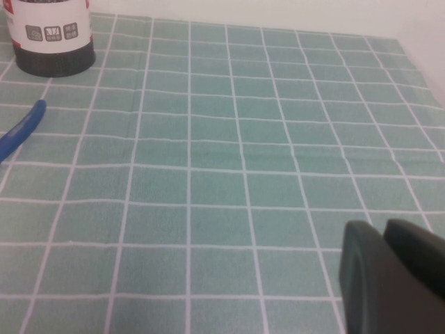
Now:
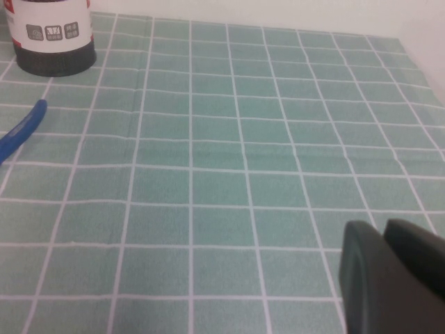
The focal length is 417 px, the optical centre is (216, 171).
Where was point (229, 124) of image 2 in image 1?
[228, 124]
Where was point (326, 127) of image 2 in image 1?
[324, 128]
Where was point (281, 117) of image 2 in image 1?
[279, 117]
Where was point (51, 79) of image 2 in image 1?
[51, 80]
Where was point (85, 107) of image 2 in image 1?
[84, 107]
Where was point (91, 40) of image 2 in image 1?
[90, 41]
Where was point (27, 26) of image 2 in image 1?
[26, 26]
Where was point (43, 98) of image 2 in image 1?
[42, 98]
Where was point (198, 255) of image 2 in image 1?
[196, 255]
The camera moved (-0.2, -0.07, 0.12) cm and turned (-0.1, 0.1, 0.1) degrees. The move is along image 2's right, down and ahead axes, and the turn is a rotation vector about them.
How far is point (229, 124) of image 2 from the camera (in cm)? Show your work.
Same point in image 1: (228, 124)
Lens distortion: small
Without the rotation = (228, 124) rotated by (0.1, -0.1, -0.1) degrees = (227, 123)
Disparity in x = 227 - 229 = -2 px, too small to triangulate
Estimated depth ≈ 39.8 cm
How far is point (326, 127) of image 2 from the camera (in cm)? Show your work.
Same point in image 1: (324, 128)
Lens distortion: small
Without the rotation = (324, 128) rotated by (0.1, -0.1, -0.1) degrees = (323, 127)
Disparity in x = 323 - 326 = -3 px, too small to triangulate
Estimated depth ≈ 41.1 cm
